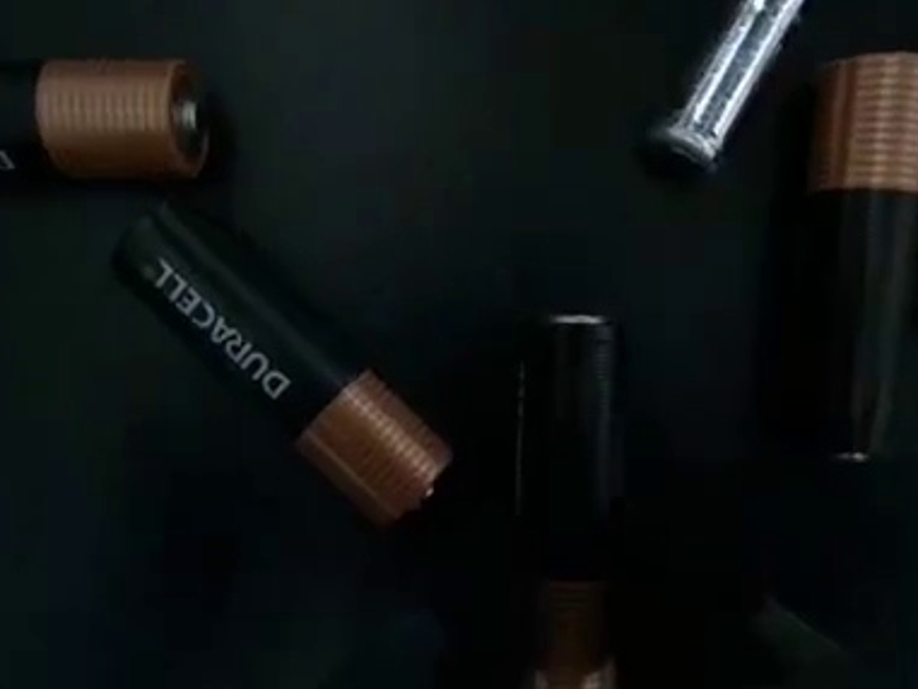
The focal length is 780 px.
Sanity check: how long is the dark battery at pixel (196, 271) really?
4.8 cm
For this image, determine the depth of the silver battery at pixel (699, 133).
9.5 cm
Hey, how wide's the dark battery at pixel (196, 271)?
1.3 cm
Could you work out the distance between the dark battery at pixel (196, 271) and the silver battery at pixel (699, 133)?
6.4 cm
